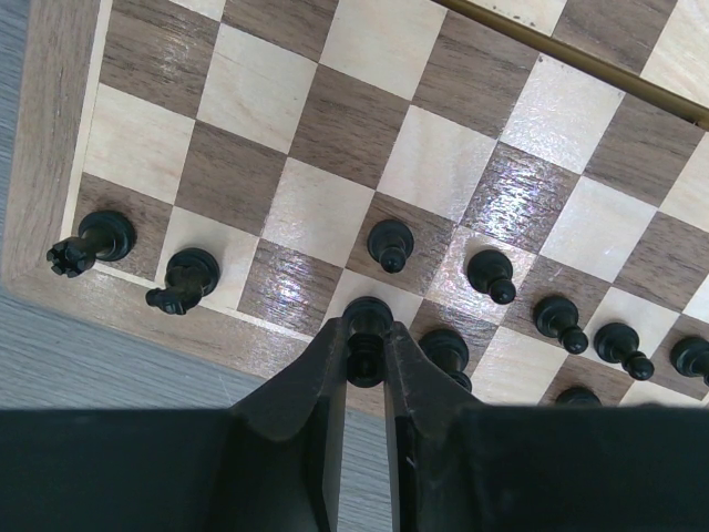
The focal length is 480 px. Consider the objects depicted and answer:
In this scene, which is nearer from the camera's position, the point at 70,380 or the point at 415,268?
the point at 415,268

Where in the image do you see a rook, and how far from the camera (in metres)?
(109, 236), 0.157 metres

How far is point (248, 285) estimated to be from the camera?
0.172m

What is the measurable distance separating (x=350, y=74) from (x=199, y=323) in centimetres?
10.2

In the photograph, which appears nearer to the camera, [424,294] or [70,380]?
[424,294]

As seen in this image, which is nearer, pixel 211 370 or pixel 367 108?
pixel 367 108

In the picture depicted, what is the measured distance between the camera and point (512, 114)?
149 mm

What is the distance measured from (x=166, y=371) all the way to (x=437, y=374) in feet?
0.515

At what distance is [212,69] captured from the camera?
0.485ft

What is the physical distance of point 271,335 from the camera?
0.587 feet

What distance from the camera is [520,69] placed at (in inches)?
5.70

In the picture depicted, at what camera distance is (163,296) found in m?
0.145

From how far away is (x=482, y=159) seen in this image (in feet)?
0.507

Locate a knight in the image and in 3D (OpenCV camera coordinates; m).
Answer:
(186, 275), at (-0.053, 0.003, 0.155)

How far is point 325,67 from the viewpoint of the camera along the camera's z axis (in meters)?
0.146

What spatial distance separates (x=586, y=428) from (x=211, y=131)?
147 mm

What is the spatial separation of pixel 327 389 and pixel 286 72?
3.99 inches

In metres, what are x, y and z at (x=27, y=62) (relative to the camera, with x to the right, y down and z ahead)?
(-0.099, -0.062, 0.149)

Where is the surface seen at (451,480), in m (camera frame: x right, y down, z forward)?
(0.009, 0.020, 0.044)
